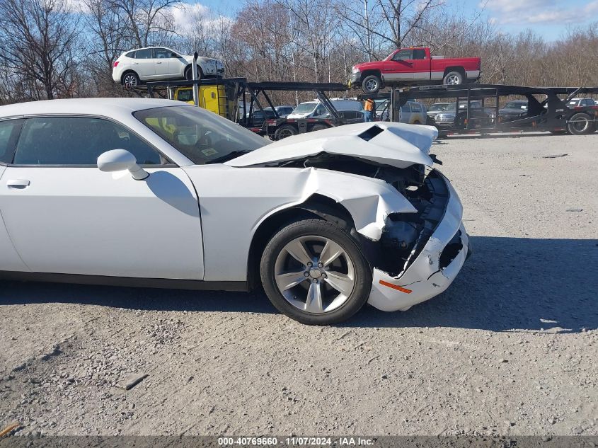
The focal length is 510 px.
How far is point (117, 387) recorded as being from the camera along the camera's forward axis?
2.93 metres

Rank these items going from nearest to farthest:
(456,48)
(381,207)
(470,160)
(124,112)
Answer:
1. (381,207)
2. (124,112)
3. (470,160)
4. (456,48)

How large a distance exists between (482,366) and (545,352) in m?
0.45

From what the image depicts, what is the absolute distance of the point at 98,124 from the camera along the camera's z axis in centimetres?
387

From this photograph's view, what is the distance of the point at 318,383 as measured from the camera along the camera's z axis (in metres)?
2.86

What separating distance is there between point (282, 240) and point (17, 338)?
6.53 feet

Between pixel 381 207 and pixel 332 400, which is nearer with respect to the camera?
pixel 332 400

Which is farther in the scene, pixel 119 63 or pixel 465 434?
pixel 119 63

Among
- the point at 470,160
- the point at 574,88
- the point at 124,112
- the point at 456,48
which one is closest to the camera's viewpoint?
the point at 124,112

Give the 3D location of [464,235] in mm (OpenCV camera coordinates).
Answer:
(1294, 88, 3988)

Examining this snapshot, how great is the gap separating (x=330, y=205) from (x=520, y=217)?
12.6ft

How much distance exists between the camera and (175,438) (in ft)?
8.08

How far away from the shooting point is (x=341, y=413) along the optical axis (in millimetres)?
2582

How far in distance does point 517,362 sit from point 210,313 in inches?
84.0

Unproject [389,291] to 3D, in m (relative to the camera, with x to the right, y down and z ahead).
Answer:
(0.59, 0.44, 3.31)

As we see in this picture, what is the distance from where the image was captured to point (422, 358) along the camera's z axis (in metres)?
3.06

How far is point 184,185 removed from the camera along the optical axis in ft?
11.6

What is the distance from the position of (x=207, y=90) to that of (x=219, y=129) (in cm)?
1367

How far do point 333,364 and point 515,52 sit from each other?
53401 millimetres

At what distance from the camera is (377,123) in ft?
14.0

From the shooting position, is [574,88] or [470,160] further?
[574,88]

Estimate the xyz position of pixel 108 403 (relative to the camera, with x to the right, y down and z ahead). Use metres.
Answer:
(-1.04, 0.98, 2.79)

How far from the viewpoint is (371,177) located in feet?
11.2
